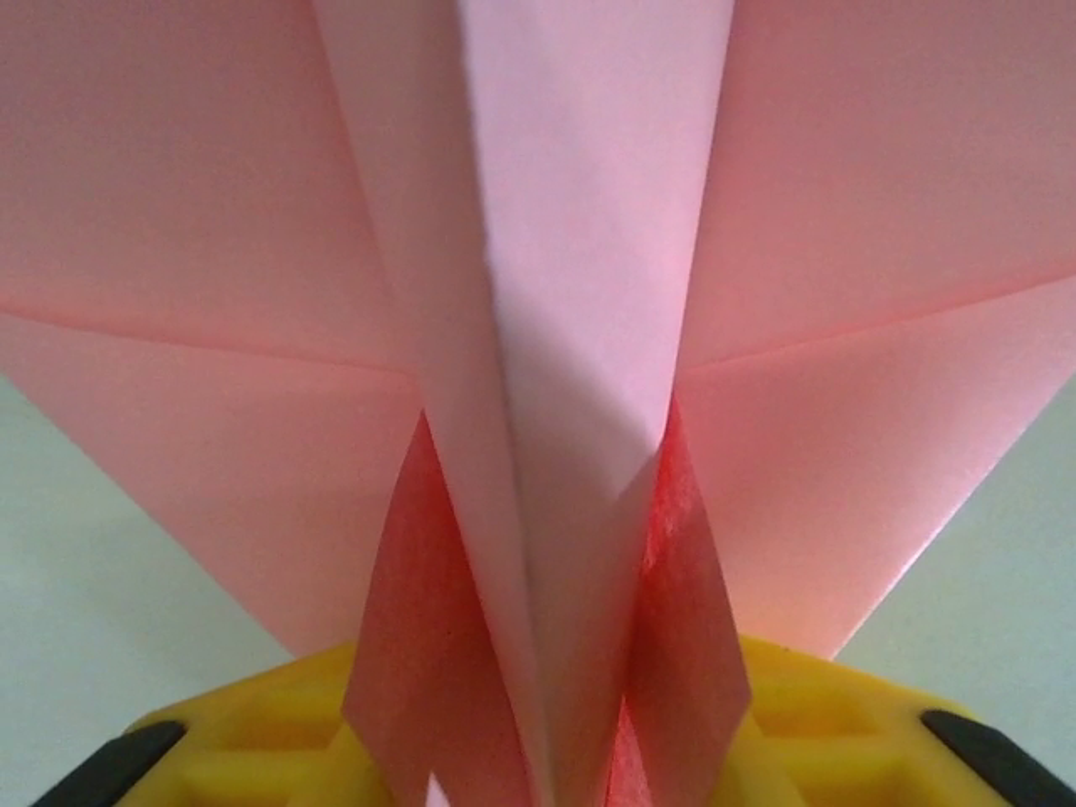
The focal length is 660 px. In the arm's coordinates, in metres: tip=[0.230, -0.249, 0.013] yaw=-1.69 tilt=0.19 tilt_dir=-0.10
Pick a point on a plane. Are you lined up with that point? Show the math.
Plane: at (555, 337)
Going straight down, the gripper lands at: (550, 648)
Error right in the image: about 0.001 m
Error up in the image: about 0.047 m
Image right, in the arm's axes = (cos(yaw), sin(yaw)) = (cos(-1.69), sin(-1.69)) = (-0.119, -0.993)
Image up, in the arm's axes = (-sin(yaw), cos(yaw)) = (0.993, -0.119)
Move = error right * image right + error up * image up = 0.001 * (-0.119, -0.993) + 0.047 * (0.993, -0.119) = (0.047, -0.007) m
Goal = tip + move = (0.230, -0.249) + (0.047, -0.007) = (0.277, -0.256) m
Length of the move = sqrt(0.047^2 + (-0.007)^2) = 0.048 m
Lined up (within 0.02 m)? 0.048 >= 0.02, so no
